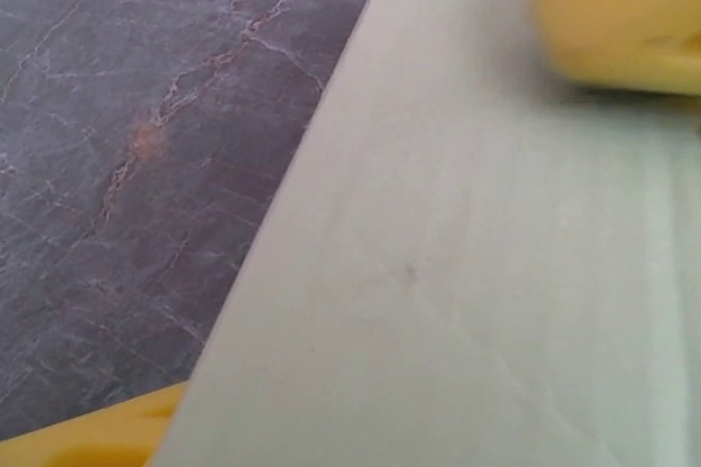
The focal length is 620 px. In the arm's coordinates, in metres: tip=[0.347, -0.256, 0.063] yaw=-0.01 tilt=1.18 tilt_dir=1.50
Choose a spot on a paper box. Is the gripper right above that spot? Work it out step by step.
Paper box: at (503, 271)
Spot straight below the gripper: (346, 406)
Error right in the image ~ 0.008 m
Error up in the image ~ -0.006 m (measured parallel to the ground, though from here the point appears above the landing spot)
Image right, in the arm's axes = (cos(yaw), sin(yaw)) = (cos(-0.01), sin(-0.01)) = (1.000, -0.010)
Image up, in the arm's axes = (-sin(yaw), cos(yaw)) = (0.010, 1.000)
Move = error right * image right + error up * image up = 0.008 * (1.000, -0.010) + (-0.006) * (0.010, 1.000) = (0.008, -0.006) m
Goal = tip + move = (0.347, -0.256) + (0.008, -0.006) = (0.355, -0.262) m
Distance to move = sqrt(0.008**2 + (-0.006)**2) = 0.010 m
Lined up (within 0.02 m)? 0.010 < 0.02, so yes
